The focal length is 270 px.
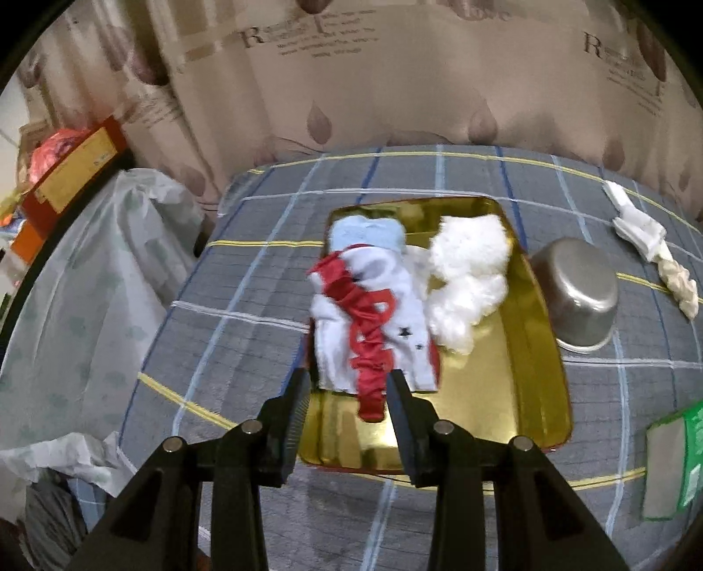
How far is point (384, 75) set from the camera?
0.998ft

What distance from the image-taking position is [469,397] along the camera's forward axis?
0.598ft

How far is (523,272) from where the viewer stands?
7.31 inches

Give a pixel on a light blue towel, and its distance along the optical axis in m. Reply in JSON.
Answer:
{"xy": [367, 233], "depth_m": 0.242}

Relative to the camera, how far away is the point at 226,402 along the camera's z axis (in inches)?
8.68

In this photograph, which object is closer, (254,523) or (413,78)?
(254,523)

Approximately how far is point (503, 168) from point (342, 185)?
0.255 meters

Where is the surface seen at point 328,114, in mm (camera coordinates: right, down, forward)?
(-31, -331, 391)

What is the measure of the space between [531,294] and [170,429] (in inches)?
13.94

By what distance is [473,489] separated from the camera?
0.049m

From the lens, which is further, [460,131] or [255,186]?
[255,186]

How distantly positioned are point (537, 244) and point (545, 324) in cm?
14.3

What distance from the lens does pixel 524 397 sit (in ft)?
0.540

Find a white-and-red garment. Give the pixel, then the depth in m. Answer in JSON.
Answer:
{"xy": [374, 325], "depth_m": 0.185}

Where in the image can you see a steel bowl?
(580, 299)

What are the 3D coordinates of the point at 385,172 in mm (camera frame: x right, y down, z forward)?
(58, -196, 371)

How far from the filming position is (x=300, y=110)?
39.5cm

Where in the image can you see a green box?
(672, 466)

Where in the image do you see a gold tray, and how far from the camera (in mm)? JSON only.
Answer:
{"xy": [519, 395], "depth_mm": 169}

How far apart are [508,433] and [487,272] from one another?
13.7cm

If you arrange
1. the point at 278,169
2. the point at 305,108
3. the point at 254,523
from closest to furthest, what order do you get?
the point at 254,523 < the point at 305,108 < the point at 278,169

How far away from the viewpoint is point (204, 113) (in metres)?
0.341

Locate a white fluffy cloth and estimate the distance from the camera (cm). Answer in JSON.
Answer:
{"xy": [470, 264], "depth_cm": 21.1}
